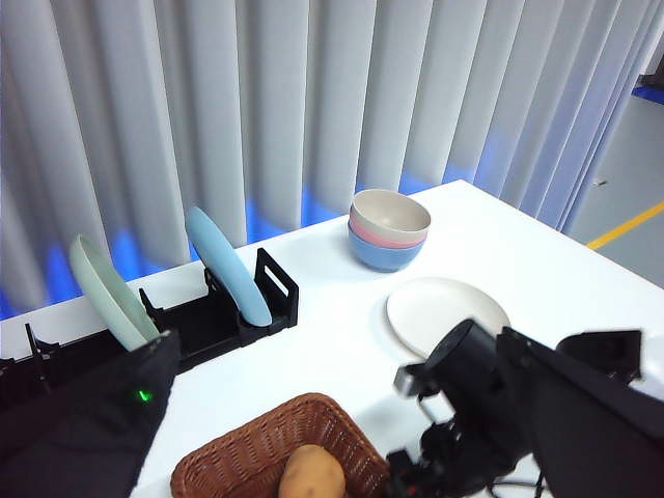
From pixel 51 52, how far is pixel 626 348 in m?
0.698

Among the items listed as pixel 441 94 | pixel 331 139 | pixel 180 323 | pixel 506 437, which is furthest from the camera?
pixel 441 94

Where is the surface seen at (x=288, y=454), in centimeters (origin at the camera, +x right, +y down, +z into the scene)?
(-6.0, 24.3, 55.8)

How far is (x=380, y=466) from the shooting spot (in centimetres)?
50.0

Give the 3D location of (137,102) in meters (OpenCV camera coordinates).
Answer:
(-0.286, -0.209, 0.669)

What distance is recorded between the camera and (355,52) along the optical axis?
832 millimetres

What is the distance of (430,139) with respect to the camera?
1100mm

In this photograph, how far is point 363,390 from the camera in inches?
26.25

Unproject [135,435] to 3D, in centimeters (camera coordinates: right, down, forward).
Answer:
(-4.6, 4.2, 10.7)

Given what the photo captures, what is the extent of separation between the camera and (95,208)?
71.7 cm

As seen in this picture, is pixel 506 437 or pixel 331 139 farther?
pixel 331 139

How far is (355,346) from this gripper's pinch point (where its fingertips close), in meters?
0.616

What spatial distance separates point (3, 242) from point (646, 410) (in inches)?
30.46

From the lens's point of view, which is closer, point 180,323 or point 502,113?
point 180,323

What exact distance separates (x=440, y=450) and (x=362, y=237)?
0.467 metres

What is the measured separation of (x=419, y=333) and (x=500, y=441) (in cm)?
36.9

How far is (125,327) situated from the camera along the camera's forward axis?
53.5 cm

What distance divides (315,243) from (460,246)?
1.004 feet

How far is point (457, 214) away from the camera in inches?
43.77

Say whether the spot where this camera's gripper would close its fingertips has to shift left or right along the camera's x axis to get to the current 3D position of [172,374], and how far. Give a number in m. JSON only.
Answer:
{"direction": "left", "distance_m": 0.044}

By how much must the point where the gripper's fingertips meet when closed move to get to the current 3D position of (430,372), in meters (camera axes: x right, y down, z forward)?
(0.083, 0.087, 0.301)

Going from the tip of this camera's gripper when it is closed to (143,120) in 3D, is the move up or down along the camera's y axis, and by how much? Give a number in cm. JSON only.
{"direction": "up", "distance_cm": 21.4}

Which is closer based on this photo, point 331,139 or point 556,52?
point 331,139

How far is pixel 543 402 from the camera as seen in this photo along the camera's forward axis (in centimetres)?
10.9

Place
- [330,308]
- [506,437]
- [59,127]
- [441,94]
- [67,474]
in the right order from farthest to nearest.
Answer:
[441,94]
[330,308]
[59,127]
[506,437]
[67,474]

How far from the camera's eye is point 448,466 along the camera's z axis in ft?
1.359

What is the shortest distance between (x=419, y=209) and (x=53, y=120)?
2.030 feet
